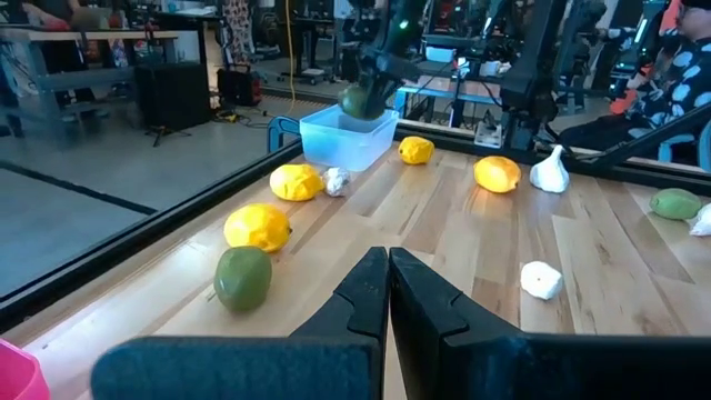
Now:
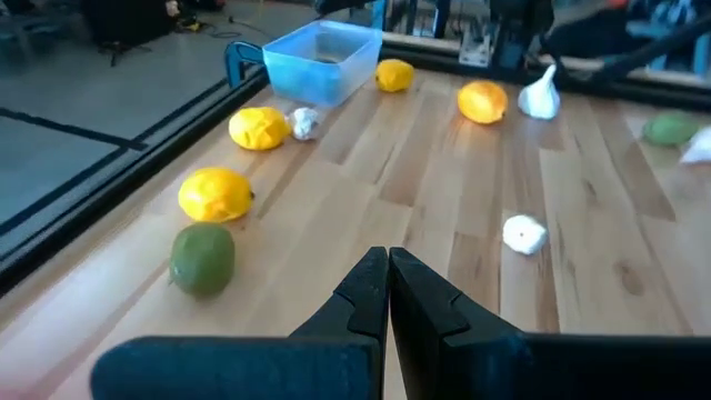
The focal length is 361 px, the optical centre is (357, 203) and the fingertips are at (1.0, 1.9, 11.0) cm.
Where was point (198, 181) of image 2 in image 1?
[244, 213]
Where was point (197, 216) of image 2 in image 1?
[240, 242]
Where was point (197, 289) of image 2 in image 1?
[236, 304]
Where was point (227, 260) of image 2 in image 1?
[265, 281]
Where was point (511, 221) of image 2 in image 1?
[528, 266]
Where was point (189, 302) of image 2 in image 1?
[226, 317]
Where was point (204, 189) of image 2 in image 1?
[250, 219]
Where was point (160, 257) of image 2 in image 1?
[202, 278]
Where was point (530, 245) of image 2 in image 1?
[548, 289]
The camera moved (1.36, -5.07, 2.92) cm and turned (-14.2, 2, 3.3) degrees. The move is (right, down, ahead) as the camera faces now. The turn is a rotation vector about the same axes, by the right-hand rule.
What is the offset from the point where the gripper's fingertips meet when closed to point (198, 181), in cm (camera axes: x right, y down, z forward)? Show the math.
Same point in image 1: (244, 213)
Lens distortion: small
With the camera's turn undone = (244, 213) rotated by (14.2, -2, -3.3) degrees = (225, 129)
Disparity in y = 129 − 181 = -52 px
Pixels from centre = 129 − 203 = -74 px
Depth = (focal length × move down − pixels from centre × move ahead) / disparity = (361 × (-5.07) − (-74) × 2.92) / (-52) = (-1830.27 − (-216.08)) / (-52) = -1614.19 / (-52) = 31.0 cm
Right of the camera = (x − centre x) × depth / focal length = (198 − 357) × 31.0 / 361 = -13.7 cm
Down from the camera = (y − centre y) × depth / focal length = (181 − 203) × 31.0 / 361 = -1.9 cm
From the fingertips = (right, down, depth) − fingertips = (-13.7, -1.9, 31.0) − (1.0, 1.9, 11.0) = (-14.7, -3.8, 20.0) cm
Would the fingertips close on that exact spot? no
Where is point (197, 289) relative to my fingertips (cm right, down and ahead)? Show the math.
Same point in image 1: (236, 304)
Lens distortion: small
With the camera's turn undone = (236, 304) rotated by (14.2, -2, -3.3) degrees = (230, 220)
Disparity in y = 220 − 289 = -69 px
Pixels from centre = 220 − 203 = 17 px
Depth = (focal length × move down − pixels from centre × move ahead) / disparity = (361 × (-5.07) − 17 × 2.92) / (-69) = (-1830.27 − 49.64) / (-69) = -1879.91 / (-69) = 27.2 cm
Right of the camera = (x − centre x) × depth / focal length = (197 − 357) × 27.2 / 361 = -12.1 cm
Down from the camera = (y − centre y) × depth / focal length = (289 − 203) × 27.2 / 361 = 6.5 cm
From the fingertips = (right, down, depth) − fingertips = (-12.1, 6.5, 27.2) − (1.0, 1.9, 11.0) = (-13.1, 4.6, 16.2) cm
Would the fingertips close on that exact spot? no
